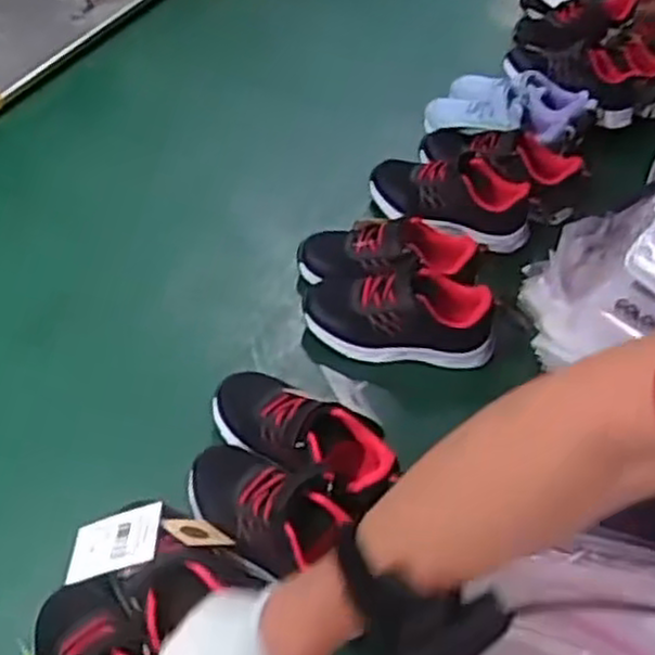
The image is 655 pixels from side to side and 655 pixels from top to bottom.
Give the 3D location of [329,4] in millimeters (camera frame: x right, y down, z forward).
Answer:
(3, -607, 1490)

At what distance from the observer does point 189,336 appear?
873 millimetres

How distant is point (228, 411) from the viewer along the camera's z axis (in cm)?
70.0

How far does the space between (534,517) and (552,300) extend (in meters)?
0.288

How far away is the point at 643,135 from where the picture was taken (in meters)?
1.010

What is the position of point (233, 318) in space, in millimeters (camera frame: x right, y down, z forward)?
(-102, -10, 878)

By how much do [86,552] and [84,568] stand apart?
0.014 meters

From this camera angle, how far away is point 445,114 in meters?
0.990

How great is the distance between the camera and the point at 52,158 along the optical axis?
3.341 feet

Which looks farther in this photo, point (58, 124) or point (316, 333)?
point (58, 124)

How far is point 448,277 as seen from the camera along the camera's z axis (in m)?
0.799

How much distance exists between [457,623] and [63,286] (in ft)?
1.960

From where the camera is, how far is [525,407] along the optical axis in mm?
389

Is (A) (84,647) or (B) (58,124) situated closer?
(A) (84,647)

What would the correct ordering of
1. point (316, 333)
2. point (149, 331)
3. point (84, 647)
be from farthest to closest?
point (149, 331)
point (316, 333)
point (84, 647)

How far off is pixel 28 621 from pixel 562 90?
0.831 meters

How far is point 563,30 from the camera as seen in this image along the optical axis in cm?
111.7

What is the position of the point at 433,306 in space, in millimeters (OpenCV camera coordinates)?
(97, -20, 749)

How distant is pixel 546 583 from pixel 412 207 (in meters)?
0.483

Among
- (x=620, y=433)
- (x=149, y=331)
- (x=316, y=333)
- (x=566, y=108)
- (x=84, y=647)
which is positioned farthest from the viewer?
(x=566, y=108)

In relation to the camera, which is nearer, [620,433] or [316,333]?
[620,433]

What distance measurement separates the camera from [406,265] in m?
0.784

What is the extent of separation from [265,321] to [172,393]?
126 mm
